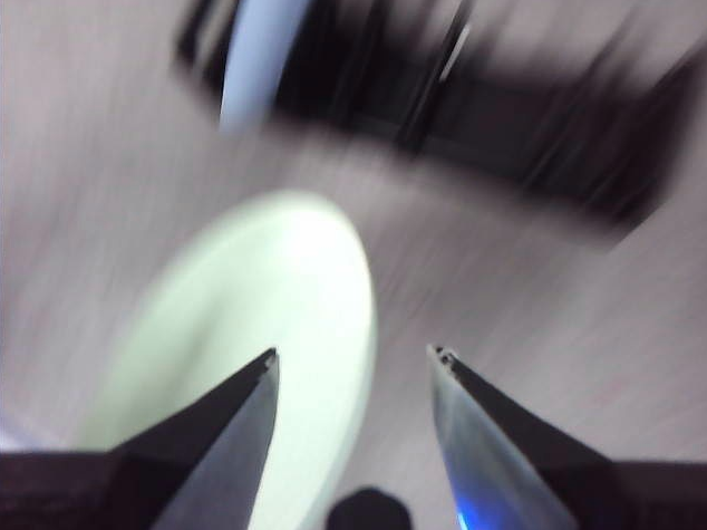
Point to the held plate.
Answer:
[265,334]

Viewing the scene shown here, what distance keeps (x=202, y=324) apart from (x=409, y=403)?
0.178 m

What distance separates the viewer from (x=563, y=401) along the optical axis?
38.8 centimetres

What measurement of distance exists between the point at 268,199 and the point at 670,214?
0.343 m

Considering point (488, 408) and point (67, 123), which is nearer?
point (488, 408)

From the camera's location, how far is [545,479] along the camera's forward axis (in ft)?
0.240

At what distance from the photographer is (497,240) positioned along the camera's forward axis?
423 millimetres

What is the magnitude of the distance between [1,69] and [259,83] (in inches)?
15.83

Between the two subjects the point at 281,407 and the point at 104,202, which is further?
the point at 104,202

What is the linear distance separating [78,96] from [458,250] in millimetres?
436

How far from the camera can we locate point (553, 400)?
0.390 meters

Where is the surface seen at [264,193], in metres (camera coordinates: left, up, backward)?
(0.084, 0.068, -0.477)

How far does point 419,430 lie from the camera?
0.405 metres

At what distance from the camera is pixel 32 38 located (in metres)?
0.576

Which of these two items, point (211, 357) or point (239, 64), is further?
point (211, 357)

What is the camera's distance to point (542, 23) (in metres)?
0.451

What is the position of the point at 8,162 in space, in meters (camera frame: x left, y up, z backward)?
(0.370, 0.110, -0.547)

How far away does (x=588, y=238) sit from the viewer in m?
0.408

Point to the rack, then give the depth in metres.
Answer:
(532, 122), 0.428 metres
